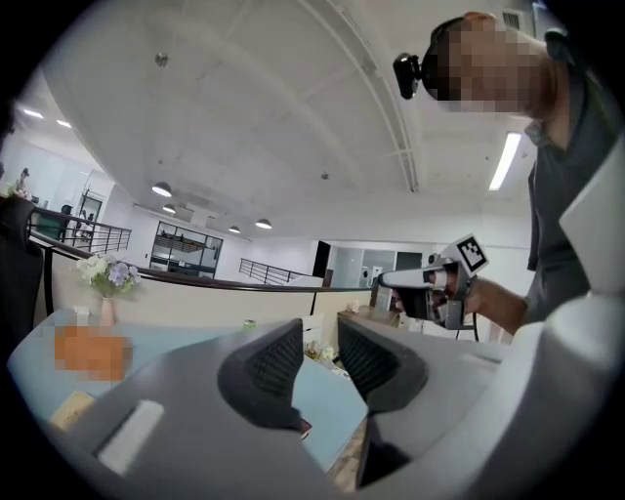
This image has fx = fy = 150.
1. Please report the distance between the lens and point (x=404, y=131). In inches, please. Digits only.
64.3
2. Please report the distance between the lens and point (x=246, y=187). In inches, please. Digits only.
169.0
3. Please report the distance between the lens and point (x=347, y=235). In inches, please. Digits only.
153.4
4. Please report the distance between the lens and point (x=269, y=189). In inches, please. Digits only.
173.6
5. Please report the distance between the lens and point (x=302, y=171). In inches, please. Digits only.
136.4
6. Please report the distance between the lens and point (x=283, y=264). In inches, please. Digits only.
221.4
